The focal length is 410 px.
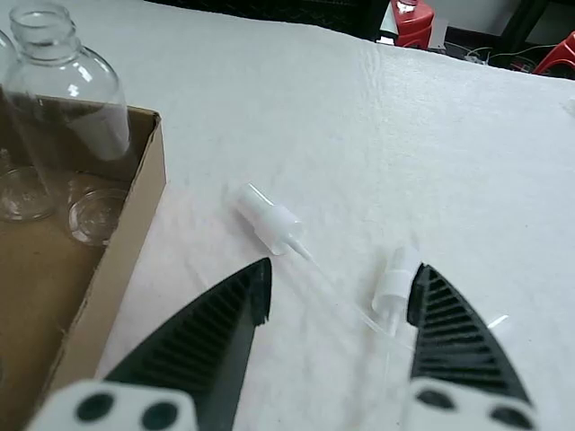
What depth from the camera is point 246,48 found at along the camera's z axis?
1.131ft

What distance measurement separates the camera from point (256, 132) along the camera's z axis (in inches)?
11.16

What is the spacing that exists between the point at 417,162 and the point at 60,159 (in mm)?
221

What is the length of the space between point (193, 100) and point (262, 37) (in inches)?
4.22

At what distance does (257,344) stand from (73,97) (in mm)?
131

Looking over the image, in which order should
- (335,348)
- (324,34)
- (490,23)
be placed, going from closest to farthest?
(335,348), (324,34), (490,23)

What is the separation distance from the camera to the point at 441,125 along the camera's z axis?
1.045 feet

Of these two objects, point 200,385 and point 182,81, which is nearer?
point 200,385

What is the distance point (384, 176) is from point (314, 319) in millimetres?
117

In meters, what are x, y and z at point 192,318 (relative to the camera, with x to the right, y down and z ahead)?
(-0.023, 0.028, 0.106)

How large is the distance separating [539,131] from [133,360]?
35.5 cm

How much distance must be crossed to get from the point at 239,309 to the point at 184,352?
0.022 m

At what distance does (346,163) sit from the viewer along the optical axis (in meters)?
0.278

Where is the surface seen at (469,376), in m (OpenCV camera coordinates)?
(0.037, 0.033, 0.081)

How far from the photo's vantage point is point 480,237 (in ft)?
0.836

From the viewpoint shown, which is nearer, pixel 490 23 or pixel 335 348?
pixel 335 348

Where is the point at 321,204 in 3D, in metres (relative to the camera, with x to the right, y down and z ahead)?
(0.024, -0.004, 0.252)

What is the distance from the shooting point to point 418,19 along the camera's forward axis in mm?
796

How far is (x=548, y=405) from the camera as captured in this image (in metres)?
0.196

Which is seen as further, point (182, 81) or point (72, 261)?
point (182, 81)

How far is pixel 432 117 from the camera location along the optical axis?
32.4cm

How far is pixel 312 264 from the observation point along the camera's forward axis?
0.225 meters

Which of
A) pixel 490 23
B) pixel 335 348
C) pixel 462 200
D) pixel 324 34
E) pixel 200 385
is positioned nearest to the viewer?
pixel 200 385
